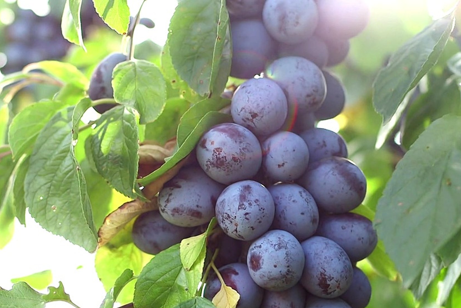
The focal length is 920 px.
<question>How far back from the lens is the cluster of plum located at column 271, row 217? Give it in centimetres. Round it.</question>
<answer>47 centimetres</answer>
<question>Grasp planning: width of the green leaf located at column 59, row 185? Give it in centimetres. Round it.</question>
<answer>3 centimetres</answer>
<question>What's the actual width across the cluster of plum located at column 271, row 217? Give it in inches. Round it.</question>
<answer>4 inches</answer>
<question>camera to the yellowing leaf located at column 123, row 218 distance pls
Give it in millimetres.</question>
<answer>514 millimetres</answer>
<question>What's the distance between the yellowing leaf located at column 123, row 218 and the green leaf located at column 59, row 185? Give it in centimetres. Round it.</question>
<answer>4 centimetres</answer>
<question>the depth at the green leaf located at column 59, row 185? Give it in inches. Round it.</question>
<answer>20 inches</answer>
